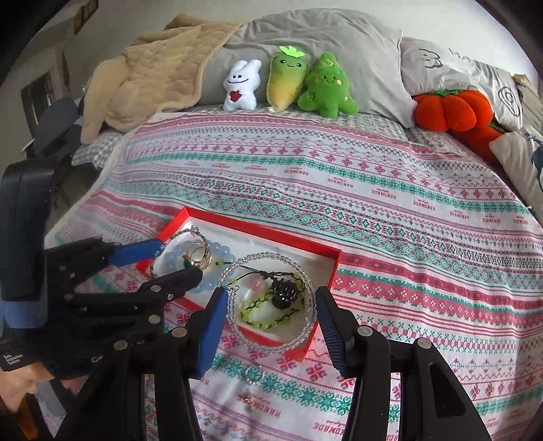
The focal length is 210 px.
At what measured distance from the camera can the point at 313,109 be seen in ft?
1.597

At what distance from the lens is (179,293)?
0.134 m

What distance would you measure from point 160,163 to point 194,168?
12.3 centimetres

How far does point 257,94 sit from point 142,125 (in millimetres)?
381

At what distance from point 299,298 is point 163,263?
140mm

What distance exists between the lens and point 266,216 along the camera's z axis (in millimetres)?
258

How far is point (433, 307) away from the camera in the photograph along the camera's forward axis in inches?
6.64

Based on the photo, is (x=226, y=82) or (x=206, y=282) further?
(x=226, y=82)

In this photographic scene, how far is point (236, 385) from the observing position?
0.149 metres

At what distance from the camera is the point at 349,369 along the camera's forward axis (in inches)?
2.53

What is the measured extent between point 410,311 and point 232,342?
0.584 feet

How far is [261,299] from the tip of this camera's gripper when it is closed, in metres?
0.044

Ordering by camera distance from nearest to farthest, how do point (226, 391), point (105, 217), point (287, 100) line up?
point (226, 391) → point (105, 217) → point (287, 100)

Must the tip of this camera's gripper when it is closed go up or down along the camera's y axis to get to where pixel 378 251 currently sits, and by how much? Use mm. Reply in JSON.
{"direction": "up", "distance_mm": 22}

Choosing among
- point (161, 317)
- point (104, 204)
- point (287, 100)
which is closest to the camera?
point (161, 317)

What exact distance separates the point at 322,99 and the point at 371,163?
0.923 ft

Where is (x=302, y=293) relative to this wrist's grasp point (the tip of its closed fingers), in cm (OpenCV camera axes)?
(2.3, 0.7, 3.5)

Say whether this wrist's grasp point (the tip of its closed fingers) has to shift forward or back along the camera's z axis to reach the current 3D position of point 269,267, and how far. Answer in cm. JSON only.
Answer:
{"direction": "forward", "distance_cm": 5.6}

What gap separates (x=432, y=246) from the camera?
0.726 feet

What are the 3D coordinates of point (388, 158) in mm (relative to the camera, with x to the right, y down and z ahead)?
(201, -138, 303)

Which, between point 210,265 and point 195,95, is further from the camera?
point 195,95

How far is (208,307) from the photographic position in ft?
0.316

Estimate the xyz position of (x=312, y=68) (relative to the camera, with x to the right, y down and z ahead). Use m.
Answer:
(0.114, -0.479, 0.437)

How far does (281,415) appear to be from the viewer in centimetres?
12.8

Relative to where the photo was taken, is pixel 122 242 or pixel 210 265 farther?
pixel 122 242

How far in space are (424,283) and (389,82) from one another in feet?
2.033

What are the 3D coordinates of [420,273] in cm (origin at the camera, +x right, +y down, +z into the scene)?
(17.0, 3.9, 19.4)
